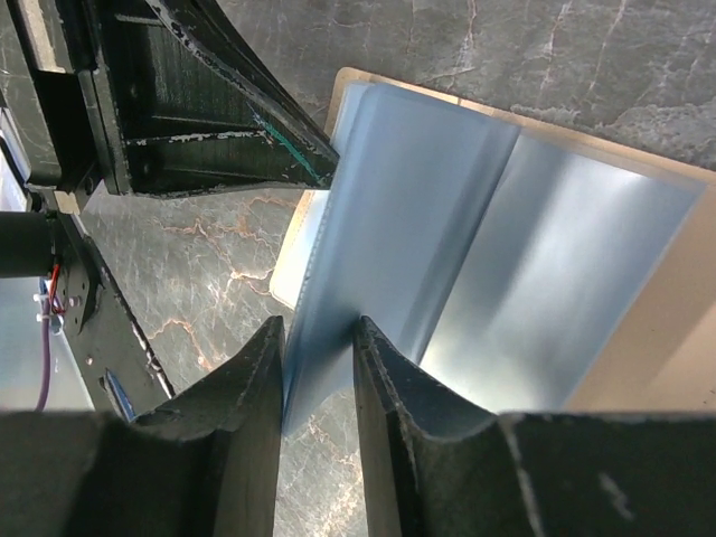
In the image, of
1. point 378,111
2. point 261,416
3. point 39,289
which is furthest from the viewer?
point 39,289

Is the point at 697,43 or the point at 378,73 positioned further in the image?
the point at 378,73

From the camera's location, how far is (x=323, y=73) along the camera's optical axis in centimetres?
20.7

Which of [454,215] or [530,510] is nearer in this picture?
[530,510]

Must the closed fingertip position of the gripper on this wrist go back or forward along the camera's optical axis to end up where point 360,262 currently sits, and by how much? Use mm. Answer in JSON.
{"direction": "back", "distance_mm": 22}

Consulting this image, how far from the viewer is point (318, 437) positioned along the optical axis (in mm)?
219

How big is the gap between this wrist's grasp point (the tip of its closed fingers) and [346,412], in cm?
7.3

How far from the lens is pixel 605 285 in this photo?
0.14 meters

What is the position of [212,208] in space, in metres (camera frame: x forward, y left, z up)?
(0.272, 0.084, 0.034)

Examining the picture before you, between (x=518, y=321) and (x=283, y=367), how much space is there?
0.250 feet

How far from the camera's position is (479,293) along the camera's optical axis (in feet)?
0.54

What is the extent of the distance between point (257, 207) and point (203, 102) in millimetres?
87

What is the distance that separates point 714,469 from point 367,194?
9.2cm

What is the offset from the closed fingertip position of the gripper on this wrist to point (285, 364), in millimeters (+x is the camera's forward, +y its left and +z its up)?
(-25, 7, -7)

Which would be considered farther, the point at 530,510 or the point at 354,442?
the point at 354,442

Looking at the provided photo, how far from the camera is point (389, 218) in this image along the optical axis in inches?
5.05

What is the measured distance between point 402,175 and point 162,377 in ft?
0.88

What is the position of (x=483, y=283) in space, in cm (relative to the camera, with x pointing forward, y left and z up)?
(16.2, -4.1, -0.5)

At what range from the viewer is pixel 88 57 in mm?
131

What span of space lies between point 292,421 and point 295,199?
0.384ft

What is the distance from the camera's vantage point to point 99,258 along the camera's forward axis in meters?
0.40

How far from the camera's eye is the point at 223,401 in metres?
0.08

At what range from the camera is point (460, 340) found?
0.553 ft

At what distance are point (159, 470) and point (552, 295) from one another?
5.10 inches

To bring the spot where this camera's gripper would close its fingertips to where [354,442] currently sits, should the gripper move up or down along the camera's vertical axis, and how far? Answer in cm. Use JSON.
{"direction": "down", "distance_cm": 5.6}

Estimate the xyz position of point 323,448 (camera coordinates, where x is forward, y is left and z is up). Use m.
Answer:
(0.217, 0.016, -0.081)

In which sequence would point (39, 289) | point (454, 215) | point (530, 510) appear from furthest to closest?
point (39, 289) > point (454, 215) > point (530, 510)
